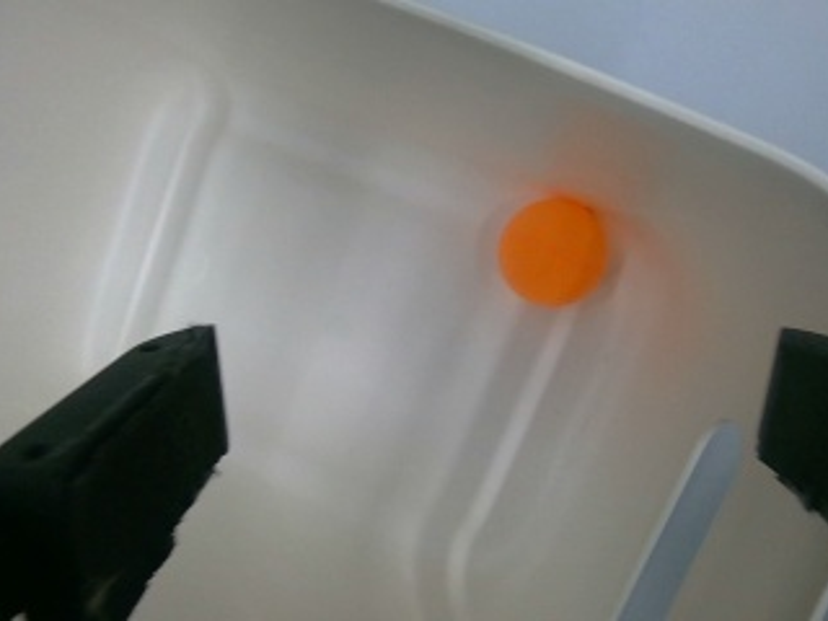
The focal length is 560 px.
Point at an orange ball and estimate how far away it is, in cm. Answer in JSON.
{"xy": [555, 252], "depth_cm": 23.1}
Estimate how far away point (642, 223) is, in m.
0.221
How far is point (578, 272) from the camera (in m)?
0.231
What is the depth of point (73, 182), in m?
0.230
